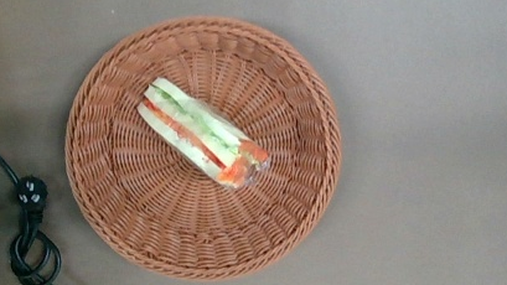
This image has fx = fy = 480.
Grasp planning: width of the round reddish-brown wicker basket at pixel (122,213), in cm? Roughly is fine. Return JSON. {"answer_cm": 30}
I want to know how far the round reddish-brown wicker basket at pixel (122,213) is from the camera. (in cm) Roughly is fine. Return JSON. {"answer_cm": 56}
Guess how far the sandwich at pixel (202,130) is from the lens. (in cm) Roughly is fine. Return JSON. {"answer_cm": 47}
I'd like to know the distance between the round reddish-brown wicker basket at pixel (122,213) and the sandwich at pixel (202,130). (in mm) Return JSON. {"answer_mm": 158}
